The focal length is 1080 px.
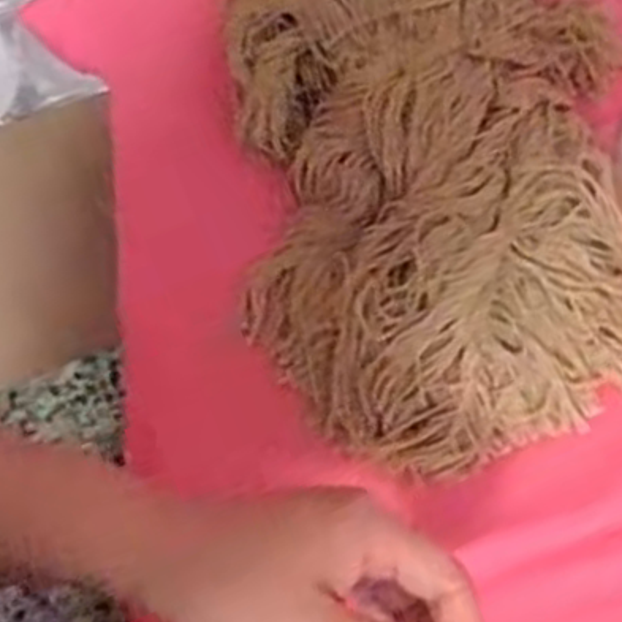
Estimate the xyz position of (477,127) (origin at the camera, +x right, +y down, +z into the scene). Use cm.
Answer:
(8.5, -9.4, 54.5)

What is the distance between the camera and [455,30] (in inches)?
22.03

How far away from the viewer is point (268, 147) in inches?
24.03

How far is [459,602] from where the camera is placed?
383 millimetres

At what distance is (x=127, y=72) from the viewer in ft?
2.278

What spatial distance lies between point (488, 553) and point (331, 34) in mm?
286

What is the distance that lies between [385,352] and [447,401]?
39 millimetres

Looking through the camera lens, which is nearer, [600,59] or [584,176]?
[584,176]

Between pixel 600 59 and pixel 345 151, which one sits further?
pixel 600 59

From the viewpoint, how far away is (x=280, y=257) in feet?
1.960

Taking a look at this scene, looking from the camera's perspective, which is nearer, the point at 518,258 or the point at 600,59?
the point at 518,258

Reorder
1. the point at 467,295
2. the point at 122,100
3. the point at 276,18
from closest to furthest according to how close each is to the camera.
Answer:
the point at 467,295
the point at 276,18
the point at 122,100

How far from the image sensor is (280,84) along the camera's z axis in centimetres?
59.6

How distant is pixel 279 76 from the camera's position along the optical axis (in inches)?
23.40

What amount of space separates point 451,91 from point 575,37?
0.444 feet

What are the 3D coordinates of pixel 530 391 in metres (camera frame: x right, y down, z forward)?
(0.112, 0.041, 0.548)

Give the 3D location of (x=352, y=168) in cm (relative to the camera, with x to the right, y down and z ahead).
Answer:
(2.2, -7.5, 56.7)

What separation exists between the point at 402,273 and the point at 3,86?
58.1cm

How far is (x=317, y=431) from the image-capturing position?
1.860ft

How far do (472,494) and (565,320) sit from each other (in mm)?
101

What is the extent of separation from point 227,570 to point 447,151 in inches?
9.97

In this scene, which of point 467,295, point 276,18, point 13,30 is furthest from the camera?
point 13,30

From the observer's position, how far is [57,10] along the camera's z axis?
715mm
